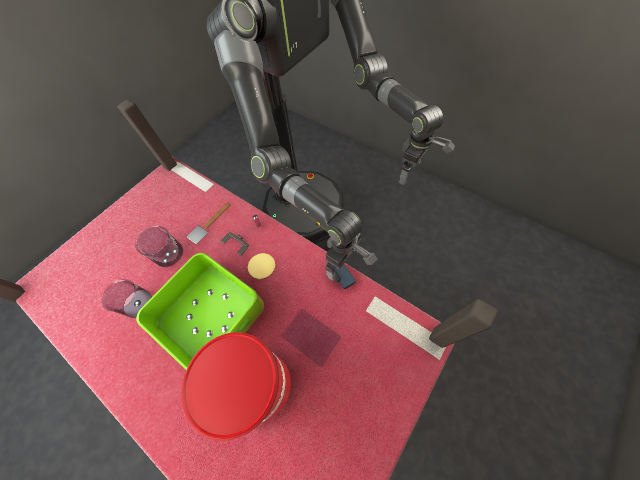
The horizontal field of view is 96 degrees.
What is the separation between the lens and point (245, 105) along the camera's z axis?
0.736 metres

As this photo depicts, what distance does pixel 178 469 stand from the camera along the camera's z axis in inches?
30.36

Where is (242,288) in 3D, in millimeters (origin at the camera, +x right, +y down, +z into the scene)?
(-270, 169, 995)

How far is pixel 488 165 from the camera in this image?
6.051 feet

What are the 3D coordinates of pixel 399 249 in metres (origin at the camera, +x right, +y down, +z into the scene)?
(0.530, 0.063, 1.902)

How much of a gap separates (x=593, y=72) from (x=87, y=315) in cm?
221.8

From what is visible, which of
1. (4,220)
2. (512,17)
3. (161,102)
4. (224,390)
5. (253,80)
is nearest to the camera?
(224,390)

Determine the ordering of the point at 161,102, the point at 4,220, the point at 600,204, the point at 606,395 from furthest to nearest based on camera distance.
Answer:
the point at 161,102 → the point at 4,220 → the point at 600,204 → the point at 606,395

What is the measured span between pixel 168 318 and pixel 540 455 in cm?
178.0

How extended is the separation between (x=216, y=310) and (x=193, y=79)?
2106 millimetres

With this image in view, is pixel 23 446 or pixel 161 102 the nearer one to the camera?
pixel 23 446

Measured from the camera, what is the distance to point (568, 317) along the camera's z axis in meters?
1.646

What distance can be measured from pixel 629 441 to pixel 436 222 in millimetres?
1388

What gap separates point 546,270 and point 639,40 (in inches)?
47.09

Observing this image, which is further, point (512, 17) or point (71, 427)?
point (71, 427)

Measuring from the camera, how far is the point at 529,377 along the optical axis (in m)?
1.513

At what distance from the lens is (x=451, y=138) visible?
6.095 feet

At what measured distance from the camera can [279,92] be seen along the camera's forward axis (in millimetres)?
1211

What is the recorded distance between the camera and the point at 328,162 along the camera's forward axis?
229.5 cm

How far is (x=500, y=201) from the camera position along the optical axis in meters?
1.996

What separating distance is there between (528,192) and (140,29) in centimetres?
267.9

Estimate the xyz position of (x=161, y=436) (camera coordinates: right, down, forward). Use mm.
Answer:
(-449, 557, 809)

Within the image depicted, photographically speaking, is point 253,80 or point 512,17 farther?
point 512,17
